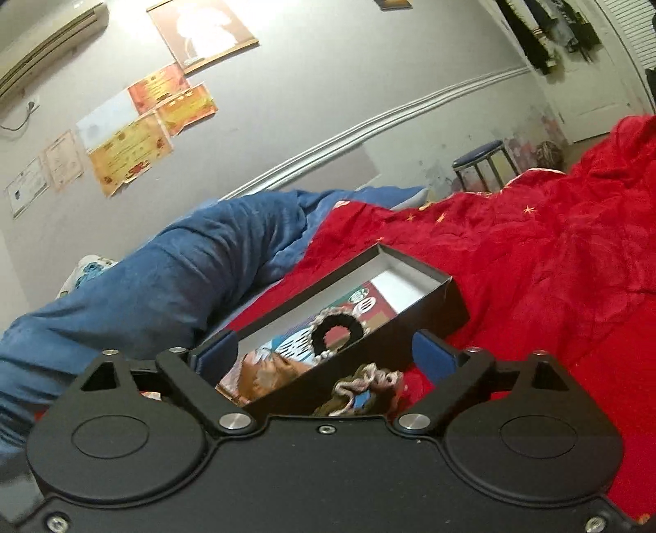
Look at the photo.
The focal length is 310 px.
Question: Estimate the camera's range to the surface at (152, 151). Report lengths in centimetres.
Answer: 116 centimeters

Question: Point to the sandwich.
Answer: not in the image

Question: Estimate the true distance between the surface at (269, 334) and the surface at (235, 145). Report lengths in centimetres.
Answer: 109 centimeters

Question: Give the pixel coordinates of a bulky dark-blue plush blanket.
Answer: (164, 279)

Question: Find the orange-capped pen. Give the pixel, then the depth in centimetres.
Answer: not in the image

